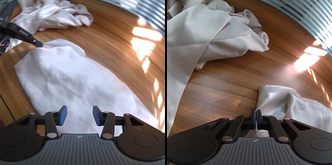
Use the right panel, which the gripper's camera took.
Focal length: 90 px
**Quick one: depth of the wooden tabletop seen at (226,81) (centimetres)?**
19.6 centimetres

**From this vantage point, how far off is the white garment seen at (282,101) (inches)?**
7.6 inches

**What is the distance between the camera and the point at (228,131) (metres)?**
0.066 metres

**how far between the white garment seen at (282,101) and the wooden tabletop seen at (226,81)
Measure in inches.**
4.9 inches

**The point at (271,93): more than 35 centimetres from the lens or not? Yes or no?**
No

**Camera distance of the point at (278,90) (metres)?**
0.196 metres

